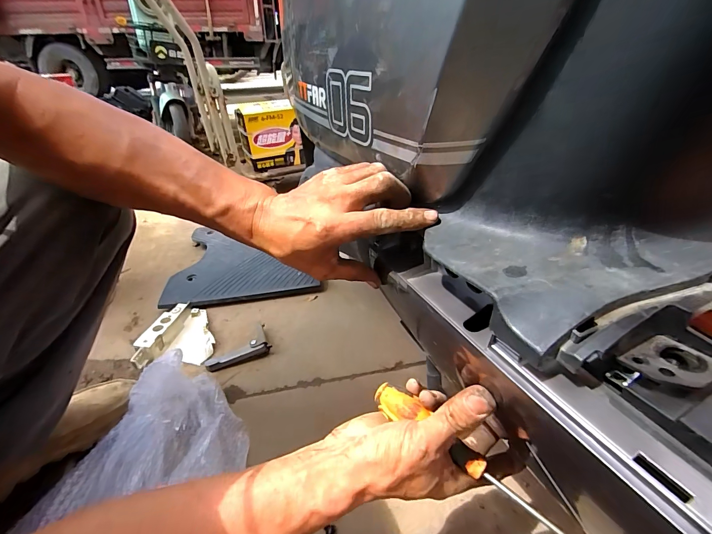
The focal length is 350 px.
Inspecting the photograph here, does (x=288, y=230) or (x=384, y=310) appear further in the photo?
(x=384, y=310)

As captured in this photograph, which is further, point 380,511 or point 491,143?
point 380,511

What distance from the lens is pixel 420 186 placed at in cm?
30.4

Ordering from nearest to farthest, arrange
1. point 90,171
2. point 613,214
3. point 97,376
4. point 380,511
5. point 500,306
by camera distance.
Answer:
1. point 500,306
2. point 613,214
3. point 90,171
4. point 380,511
5. point 97,376

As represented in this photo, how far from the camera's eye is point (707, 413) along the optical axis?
0.579 ft

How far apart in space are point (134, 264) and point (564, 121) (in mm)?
1177

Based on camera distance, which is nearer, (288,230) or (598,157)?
(598,157)

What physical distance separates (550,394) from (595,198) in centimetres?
13.8

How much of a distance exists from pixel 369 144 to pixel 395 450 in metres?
0.270

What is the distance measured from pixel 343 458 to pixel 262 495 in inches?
2.42

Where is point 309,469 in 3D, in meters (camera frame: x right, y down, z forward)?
(-0.035, 0.151, 0.258)

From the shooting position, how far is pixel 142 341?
27.14 inches

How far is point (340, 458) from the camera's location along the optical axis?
26.3cm

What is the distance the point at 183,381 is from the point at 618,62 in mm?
666

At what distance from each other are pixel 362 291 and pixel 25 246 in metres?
0.641

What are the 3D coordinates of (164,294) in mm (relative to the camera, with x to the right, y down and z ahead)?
(-478, 69, 868)

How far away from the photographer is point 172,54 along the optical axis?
1.789 m

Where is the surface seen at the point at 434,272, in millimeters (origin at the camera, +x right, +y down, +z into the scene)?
(74, 5, 327)

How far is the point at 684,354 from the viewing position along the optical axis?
200 millimetres

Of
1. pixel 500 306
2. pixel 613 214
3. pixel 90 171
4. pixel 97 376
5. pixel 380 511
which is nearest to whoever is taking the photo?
pixel 500 306

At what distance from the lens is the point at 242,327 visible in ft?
2.575

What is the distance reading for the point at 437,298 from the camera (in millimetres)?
293

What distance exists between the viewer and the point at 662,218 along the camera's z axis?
244 mm
